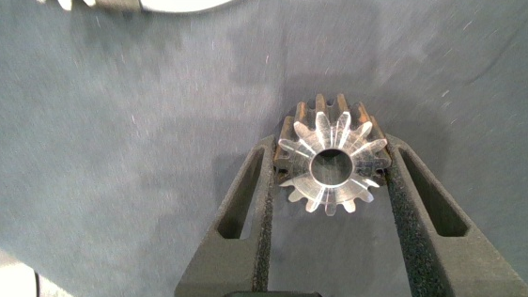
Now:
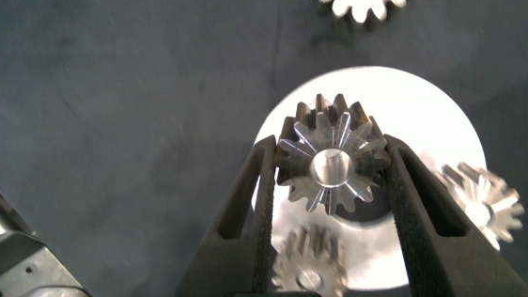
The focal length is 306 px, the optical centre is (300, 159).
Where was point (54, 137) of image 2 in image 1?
out of view
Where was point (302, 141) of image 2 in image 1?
moved
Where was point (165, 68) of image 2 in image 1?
out of view
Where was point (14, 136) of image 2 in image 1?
out of view
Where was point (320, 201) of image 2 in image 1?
moved
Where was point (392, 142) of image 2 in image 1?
on the gripper
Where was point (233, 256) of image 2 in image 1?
on the gripper
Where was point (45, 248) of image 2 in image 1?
out of view
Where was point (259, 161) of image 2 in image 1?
on the gripper
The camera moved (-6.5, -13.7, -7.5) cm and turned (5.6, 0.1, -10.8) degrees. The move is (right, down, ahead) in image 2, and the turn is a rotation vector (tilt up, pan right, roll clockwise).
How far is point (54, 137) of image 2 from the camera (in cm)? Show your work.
Same point in image 1: out of view, so can't triangulate
Depth by eye ≈ 20.5 cm
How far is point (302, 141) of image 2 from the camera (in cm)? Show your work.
Same point in image 1: it moved, so can't triangulate
Depth by eye ≈ 10.6 cm
